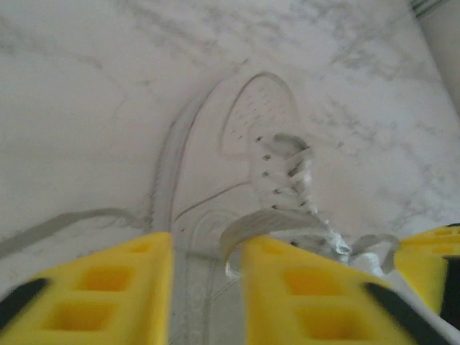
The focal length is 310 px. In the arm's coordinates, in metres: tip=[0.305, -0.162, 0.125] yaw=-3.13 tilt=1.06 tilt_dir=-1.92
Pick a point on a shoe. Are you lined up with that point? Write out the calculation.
Shoe: at (232, 163)
Spot straight below the gripper: (104, 270)
Error right in the picture ≈ 0.055 m
Error up in the picture ≈ 0.062 m
Picture right, in the arm's axes = (cos(yaw), sin(yaw)) = (cos(-3.13), sin(-3.13)) = (-1.000, -0.012)
Picture up, in the arm's axes = (-sin(yaw), cos(yaw)) = (0.012, -1.000)
Move = error right × picture right + error up × picture up = 0.055 × (-1.000, -0.012) + 0.062 × (0.012, -1.000) = (-0.054, -0.063) m
New position = tip + move = (0.305, -0.162) + (-0.054, -0.063) = (0.251, -0.225) m
Distance to move = √((-0.054)² + (-0.063)²) = 0.083 m
Lined up (within 0.02 m)? 0.083 ≥ 0.02, so no
